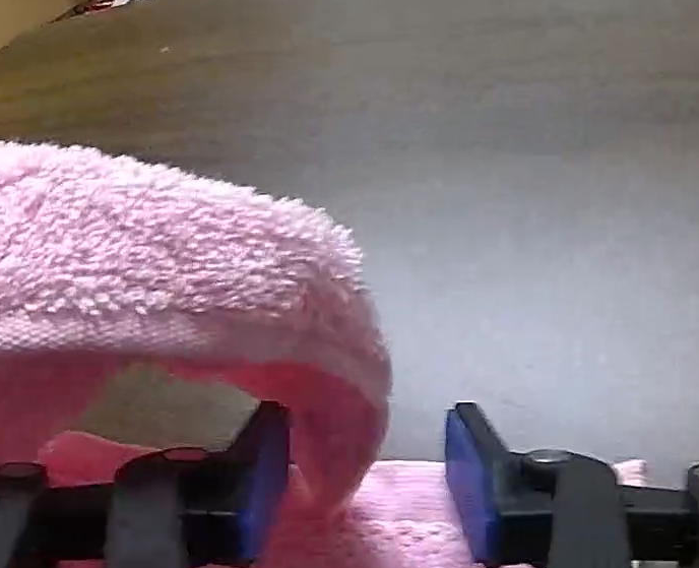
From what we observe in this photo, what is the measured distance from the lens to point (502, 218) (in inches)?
8.97

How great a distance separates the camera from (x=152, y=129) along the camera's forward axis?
346 millimetres

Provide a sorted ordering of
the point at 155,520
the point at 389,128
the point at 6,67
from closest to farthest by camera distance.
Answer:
the point at 155,520 → the point at 389,128 → the point at 6,67

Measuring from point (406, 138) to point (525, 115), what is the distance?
4.5cm

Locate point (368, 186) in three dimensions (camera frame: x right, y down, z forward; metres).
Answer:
(0.006, -0.034, 0.261)

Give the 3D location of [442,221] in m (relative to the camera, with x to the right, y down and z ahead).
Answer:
(0.029, -0.020, 0.236)

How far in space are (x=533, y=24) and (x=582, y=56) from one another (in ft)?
0.127

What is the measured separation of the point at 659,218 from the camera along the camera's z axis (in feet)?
0.677

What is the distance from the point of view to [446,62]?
0.306 metres

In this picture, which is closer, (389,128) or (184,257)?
(184,257)

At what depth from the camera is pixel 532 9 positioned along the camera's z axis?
1.048 feet

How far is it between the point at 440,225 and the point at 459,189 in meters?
0.017

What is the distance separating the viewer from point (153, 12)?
0.479 meters

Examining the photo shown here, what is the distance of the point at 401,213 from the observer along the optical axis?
0.803ft

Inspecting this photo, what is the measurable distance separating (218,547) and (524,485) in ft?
0.131

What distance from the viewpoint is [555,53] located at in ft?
0.941

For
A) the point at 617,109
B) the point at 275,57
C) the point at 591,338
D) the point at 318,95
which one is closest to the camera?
the point at 591,338

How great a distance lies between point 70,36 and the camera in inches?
20.07

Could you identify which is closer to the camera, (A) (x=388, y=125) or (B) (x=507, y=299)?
(B) (x=507, y=299)

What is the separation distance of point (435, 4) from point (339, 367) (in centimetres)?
28.6

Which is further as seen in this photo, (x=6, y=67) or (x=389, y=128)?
(x=6, y=67)

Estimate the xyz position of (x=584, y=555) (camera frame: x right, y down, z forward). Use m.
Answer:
(0.024, 0.028, 0.072)

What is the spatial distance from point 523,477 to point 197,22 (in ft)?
1.314
